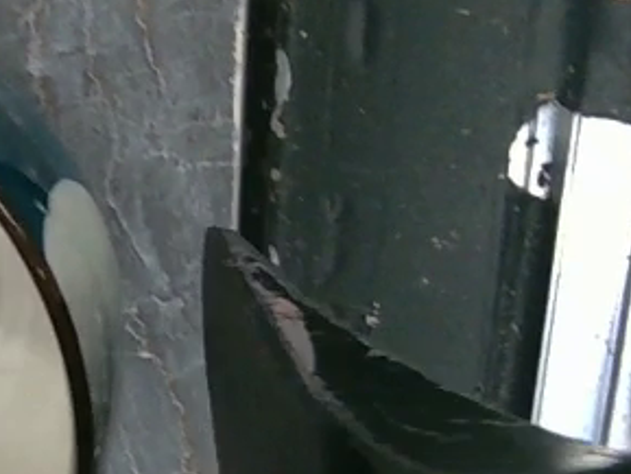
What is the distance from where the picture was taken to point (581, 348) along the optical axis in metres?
0.178

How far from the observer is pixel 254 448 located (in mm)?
112

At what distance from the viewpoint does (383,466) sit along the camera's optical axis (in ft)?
0.220

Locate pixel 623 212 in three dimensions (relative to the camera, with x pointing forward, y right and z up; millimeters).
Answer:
(170, 48, 5)

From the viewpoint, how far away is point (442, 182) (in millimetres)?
171

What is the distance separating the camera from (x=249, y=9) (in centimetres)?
16.2

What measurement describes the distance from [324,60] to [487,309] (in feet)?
0.171

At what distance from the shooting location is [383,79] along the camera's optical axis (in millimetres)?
165

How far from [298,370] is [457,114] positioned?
0.277 feet

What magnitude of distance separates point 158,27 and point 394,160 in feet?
0.154

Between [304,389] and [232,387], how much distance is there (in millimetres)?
41

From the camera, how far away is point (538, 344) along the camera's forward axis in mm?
179

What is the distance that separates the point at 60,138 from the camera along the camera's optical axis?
17.0 cm

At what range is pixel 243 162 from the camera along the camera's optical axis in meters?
0.171

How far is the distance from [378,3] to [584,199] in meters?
0.047

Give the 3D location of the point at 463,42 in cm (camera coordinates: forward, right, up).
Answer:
(16.2, 2.3, 3.2)

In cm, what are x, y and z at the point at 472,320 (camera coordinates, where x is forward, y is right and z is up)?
(17.8, 2.6, -1.4)
